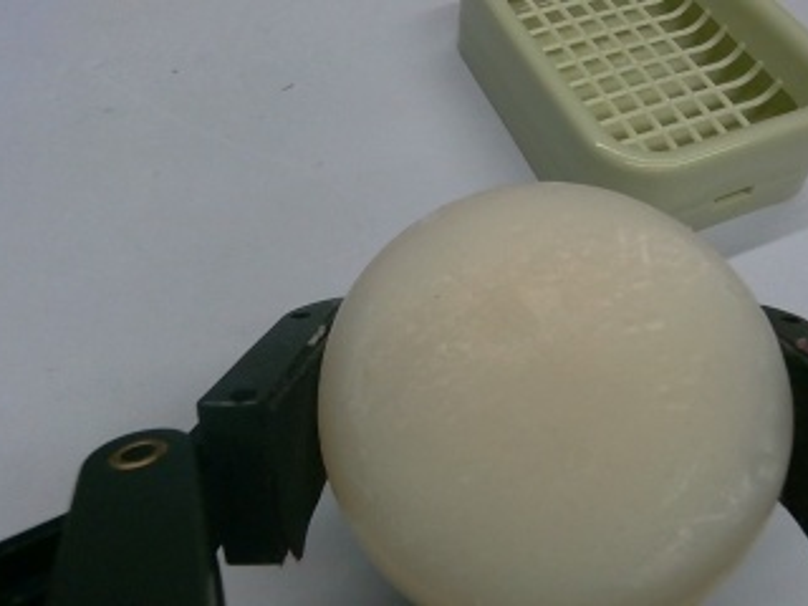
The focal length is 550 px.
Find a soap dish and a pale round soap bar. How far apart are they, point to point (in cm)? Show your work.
Soap dish: at (672, 102), depth: about 17.0 cm
Pale round soap bar: at (554, 392), depth: about 6.6 cm
Gap across the image: about 9.0 cm
Depth gap = 17.0 - 6.6 = 10.4 cm
Total distance = sqrt(gap across the image^2 + depth gap^2) = sqrt(9.0^2 + 10.4^2) = 13.8 cm
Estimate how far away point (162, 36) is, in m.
0.21
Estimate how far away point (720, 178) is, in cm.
14.8
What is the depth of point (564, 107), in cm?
14.7
